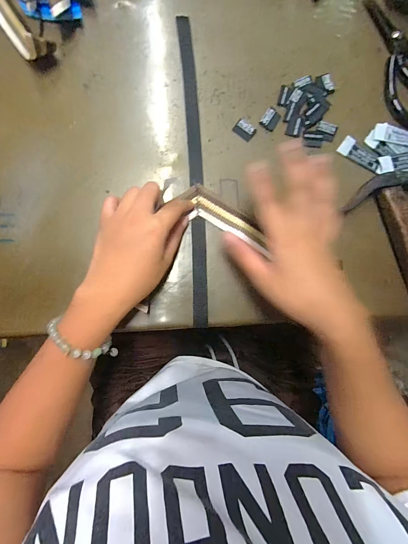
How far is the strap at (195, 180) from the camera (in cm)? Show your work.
Edge pixels: (185, 15), (202, 327)
Actual size ≈ 36.1 cm
Apparent size = √((202 - 185)² + (327 - 15)²) = 312 px
Focal length ≈ 270 px
Distance = focal length × actual size / apparent size = 270 × 36.1 / 312 = 31.2 cm
